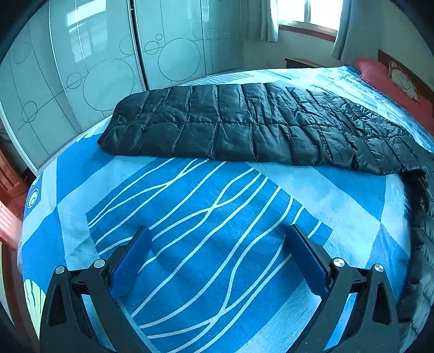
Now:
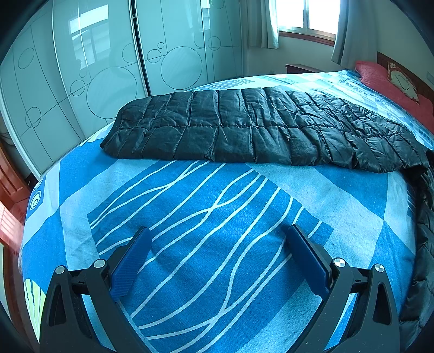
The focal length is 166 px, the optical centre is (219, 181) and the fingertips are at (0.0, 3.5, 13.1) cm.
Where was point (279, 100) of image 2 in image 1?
[280, 96]
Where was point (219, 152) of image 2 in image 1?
[219, 151]
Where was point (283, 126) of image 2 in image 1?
[283, 124]
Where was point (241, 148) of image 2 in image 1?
[241, 147]
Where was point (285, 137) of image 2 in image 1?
[285, 136]
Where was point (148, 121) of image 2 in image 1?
[146, 116]
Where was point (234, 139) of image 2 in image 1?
[234, 137]
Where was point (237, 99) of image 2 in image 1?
[237, 95]
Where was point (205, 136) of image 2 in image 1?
[205, 133]
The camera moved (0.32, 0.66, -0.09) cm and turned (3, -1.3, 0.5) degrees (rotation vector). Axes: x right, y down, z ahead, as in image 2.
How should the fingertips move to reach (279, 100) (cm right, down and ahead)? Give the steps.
Same point in image 1: (280, 96)
Lens distortion: too large to triangulate
Depth ≈ 21.0 cm
Right of the camera ≈ 8.7 cm
Down from the camera ≈ -11.9 cm
From the fingertips = (right, down, depth) − fingertips = (8.7, -11.9, 21.0) − (0.0, 3.5, 13.1) = (8.7, -15.4, 7.9) cm
Would the fingertips close on that exact spot? no
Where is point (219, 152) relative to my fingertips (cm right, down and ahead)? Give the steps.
Same point in image 1: (219, 151)
Lens distortion: small
With the camera's turn undone = (219, 151) rotated by (-3, 1.3, -0.5) degrees = (223, 160)
Parallax in y = 160 − 152 = 8 px, too small to triangulate
Depth ≈ 15.5 cm
Right of the camera = (x − centre x) × depth / focal length = (219 − 219) × 15.5 / 166 = 0.0 cm
Down from the camera = (y − centre y) × depth / focal length = (152 − 181) × 15.5 / 166 = -2.7 cm
From the fingertips = (right, down, depth) − fingertips = (0.0, -2.7, 15.5) − (0.0, 3.5, 13.1) = (0.0, -6.2, 2.4) cm
Would the fingertips close on that exact spot? no
